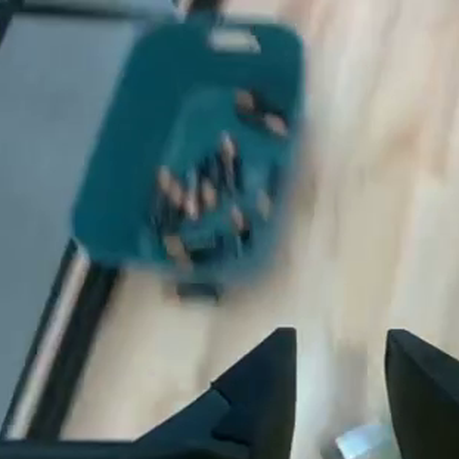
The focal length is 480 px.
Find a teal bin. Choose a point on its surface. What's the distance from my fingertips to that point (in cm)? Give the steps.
Where the fingertips would meet: pixel (345, 353), depth ≈ 11.0 cm
Teal bin: pixel (202, 58), depth ≈ 40.4 cm
Ahead = object depth − fingertip depth = 40.4 − 11.0 = 29.4 cm
Right of the fingertips ≈ -9.4 cm
Down from the fingertips ≈ -19.9 cm
Total distance = √(ahead² + right² + down²) = √(29.4² + (-9.4)² + (-19.9)²) = 36.7 cm
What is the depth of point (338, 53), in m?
0.44
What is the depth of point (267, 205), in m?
0.40
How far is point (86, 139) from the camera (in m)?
1.53
